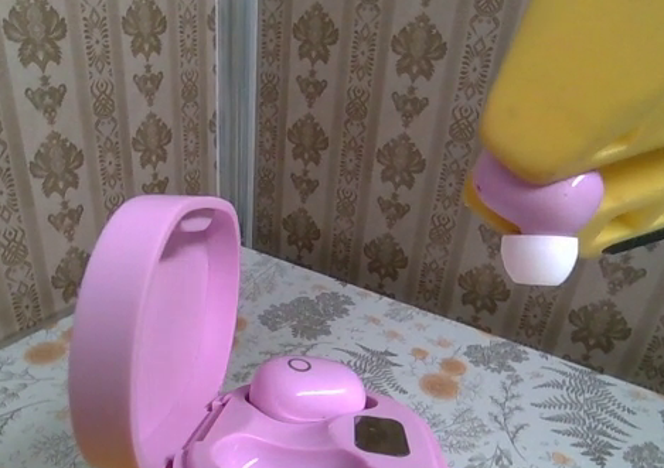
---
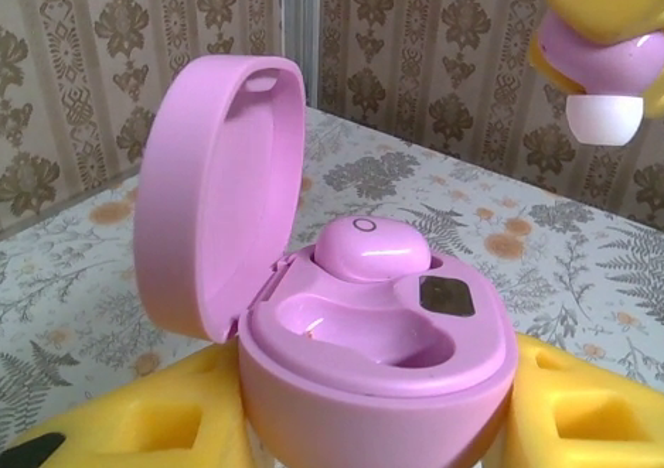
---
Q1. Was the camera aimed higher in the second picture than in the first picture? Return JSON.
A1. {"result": "no"}

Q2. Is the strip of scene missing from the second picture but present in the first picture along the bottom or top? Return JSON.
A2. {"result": "top"}

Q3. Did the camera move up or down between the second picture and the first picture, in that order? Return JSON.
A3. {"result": "up"}

